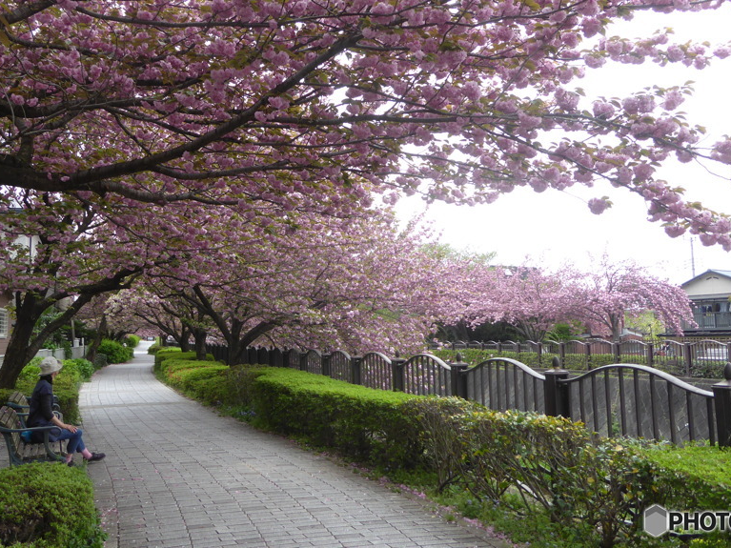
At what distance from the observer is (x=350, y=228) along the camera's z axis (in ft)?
44.1

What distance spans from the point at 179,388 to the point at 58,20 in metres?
16.9

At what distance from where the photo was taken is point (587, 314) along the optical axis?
37538 millimetres

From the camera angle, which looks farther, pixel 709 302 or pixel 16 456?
pixel 709 302

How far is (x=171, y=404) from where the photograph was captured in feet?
55.6

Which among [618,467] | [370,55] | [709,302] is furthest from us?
[709,302]

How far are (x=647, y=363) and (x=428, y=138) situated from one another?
779 inches

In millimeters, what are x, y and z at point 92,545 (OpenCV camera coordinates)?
(-2026, 2020, 4681)

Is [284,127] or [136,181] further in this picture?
[136,181]

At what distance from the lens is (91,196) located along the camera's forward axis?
27.3 ft

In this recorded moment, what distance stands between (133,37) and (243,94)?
1151mm

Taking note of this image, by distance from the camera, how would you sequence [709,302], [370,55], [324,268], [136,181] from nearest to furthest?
[370,55] → [136,181] → [324,268] → [709,302]

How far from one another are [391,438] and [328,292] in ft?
26.2

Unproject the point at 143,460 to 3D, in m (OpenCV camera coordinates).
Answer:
(-3.05, 2.57, 8.69)

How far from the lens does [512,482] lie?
5.64 m

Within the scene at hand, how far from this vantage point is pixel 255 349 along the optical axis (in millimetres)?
20933

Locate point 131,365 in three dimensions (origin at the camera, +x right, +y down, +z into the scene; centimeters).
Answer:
(-1552, 608, 4200)

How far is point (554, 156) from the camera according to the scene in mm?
5483

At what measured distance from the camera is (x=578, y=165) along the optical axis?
548 cm

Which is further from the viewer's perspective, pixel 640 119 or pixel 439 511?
pixel 439 511

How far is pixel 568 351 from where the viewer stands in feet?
87.9

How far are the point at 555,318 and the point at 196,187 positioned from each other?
32820 mm

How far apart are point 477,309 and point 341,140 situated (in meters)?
27.2
